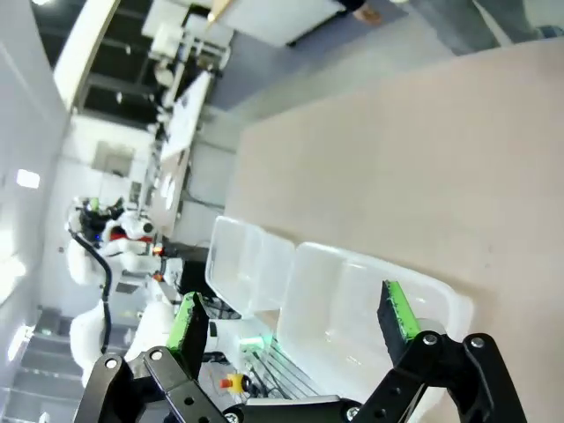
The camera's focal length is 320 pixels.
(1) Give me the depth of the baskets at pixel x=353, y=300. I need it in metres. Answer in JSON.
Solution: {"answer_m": 0.56}
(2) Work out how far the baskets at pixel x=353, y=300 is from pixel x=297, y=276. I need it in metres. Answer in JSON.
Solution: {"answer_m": 0.11}
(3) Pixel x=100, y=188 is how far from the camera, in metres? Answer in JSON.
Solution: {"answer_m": 3.80}
